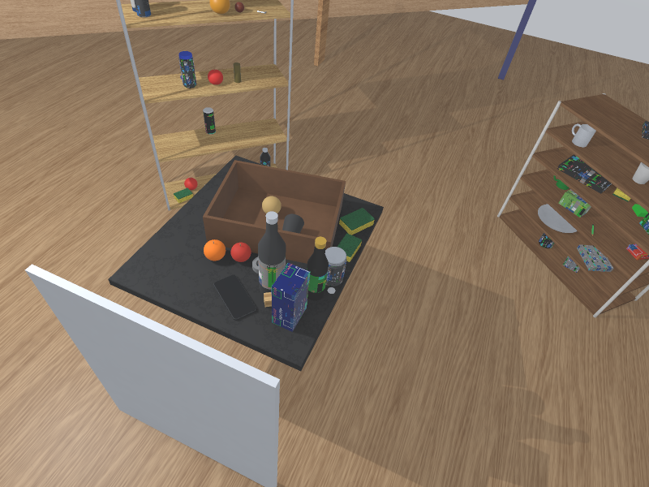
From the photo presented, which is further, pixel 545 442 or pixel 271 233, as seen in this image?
pixel 545 442

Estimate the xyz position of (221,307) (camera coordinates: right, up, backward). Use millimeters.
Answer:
(-299, -184, -1230)

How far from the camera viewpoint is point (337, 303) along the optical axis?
6.627 feet

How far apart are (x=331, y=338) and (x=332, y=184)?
2.441 feet

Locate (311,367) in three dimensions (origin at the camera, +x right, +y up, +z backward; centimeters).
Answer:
(-5.3, -52.0, -179.1)

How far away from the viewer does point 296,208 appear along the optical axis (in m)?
1.536

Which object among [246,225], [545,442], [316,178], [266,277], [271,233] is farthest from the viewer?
[545,442]

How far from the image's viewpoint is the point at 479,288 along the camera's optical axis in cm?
216.1

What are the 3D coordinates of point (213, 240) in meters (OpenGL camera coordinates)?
(-0.343, 0.009, -1.320)

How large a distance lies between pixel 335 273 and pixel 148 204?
1.518m

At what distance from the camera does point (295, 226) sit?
1.389 meters

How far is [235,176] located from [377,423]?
42.63 inches

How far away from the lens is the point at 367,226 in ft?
4.912

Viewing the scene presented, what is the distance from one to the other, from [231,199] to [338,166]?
1331 millimetres

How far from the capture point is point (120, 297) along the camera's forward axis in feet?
6.356

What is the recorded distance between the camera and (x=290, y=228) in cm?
137.8

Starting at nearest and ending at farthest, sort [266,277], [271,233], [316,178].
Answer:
[271,233] → [266,277] → [316,178]

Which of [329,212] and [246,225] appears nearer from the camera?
[246,225]

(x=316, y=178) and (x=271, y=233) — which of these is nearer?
(x=271, y=233)

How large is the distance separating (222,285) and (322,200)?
0.495m

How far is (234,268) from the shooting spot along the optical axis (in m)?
1.330

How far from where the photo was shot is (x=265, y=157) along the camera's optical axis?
2500 mm

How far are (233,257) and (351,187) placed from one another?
142.3cm
